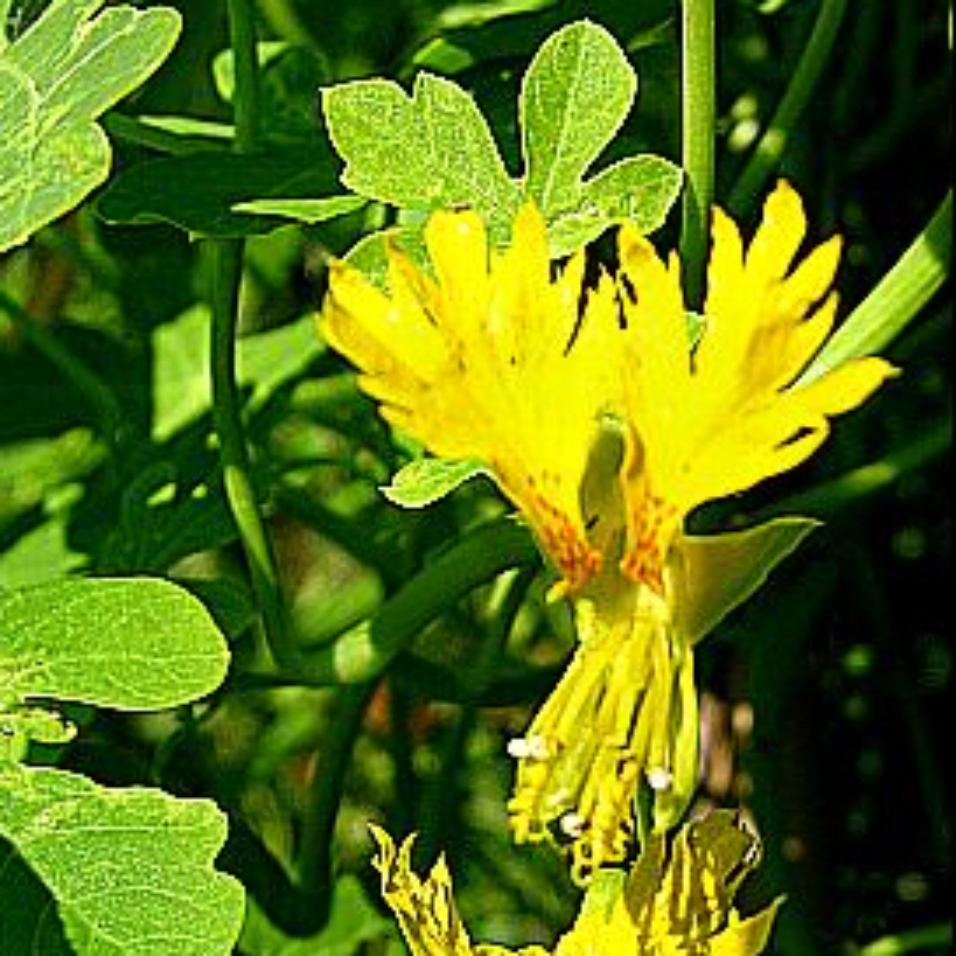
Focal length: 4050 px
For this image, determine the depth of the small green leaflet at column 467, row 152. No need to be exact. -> 11 in
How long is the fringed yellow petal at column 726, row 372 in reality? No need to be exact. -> 1 in
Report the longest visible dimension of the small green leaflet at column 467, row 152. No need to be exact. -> 1 in
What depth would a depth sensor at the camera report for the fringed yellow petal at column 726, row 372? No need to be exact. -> 9 in
